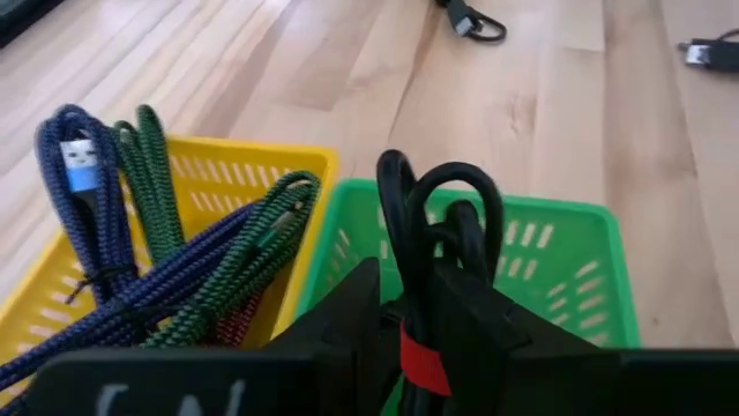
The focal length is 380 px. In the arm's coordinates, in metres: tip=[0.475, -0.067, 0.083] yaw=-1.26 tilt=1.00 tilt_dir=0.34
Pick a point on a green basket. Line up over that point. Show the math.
Green basket: pixel (562, 275)
Going straight down, the gripper lands at: (407, 276)
Error right in the image ~ 0.070 m
Error up in the image ~ 0.025 m
Image right, in the arm's axes = (cos(yaw), sin(yaw)) = (cos(-1.26), sin(-1.26)) = (0.306, -0.952)
Image up, in the arm's axes = (-sin(yaw), cos(yaw)) = (0.952, 0.306)
Move = error right * image right + error up * image up = 0.070 * (0.306, -0.952) + 0.025 * (0.952, 0.306) = (0.045, -0.059) m
Target = tip + move = (0.475, -0.067) + (0.045, -0.059) = (0.520, -0.126) m
Length of the move = sqrt(0.045**2 + (-0.059)**2) = 0.074 m
Lined up to begin with (within 0.02 m)? 0.074 >= 0.02, so no
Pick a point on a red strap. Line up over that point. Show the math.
Red strap: pixel (422, 365)
Going straight down, the gripper lands at: (407, 276)
Error right in the image ~ 0.003 m
Error up in the image ~ -0.024 m
Image right, in the arm's axes = (cos(yaw), sin(yaw)) = (cos(-1.26), sin(-1.26)) = (0.306, -0.952)
Image up, in the arm's axes = (-sin(yaw), cos(yaw)) = (0.952, 0.306)
Move = error right * image right + error up * image up = 0.003 * (0.306, -0.952) + (-0.024) * (0.952, 0.306) = (-0.022, -0.010) m
Target = tip + move = (0.475, -0.067) + (-0.022, -0.010) = (0.453, -0.077) m
Length of the move = sqrt((-0.022)**2 + (-0.010)**2) = 0.024 m
Lined up to begin with (within 0.02 m)? 0.024 >= 0.02, so no
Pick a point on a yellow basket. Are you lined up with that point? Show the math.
Yellow basket: pixel (226, 171)
Going straight down, the gripper lands at: (407, 276)
Error right in the image ~ -0.085 m
Error up in the image ~ 0.077 m
Image right, in the arm's axes = (cos(yaw), sin(yaw)) = (cos(-1.26), sin(-1.26)) = (0.306, -0.952)
Image up, in the arm's axes = (-sin(yaw), cos(yaw)) = (0.952, 0.306)
Move = error right * image right + error up * image up = -0.085 * (0.306, -0.952) + 0.077 * (0.952, 0.306) = (0.047, 0.104) m
Target = tip + move = (0.475, -0.067) + (0.047, 0.104) = (0.522, 0.037) m
Length of the move = sqrt(0.047**2 + 0.104**2) = 0.114 m
Lined up (within 0.02 m)? 0.114 >= 0.02, so no
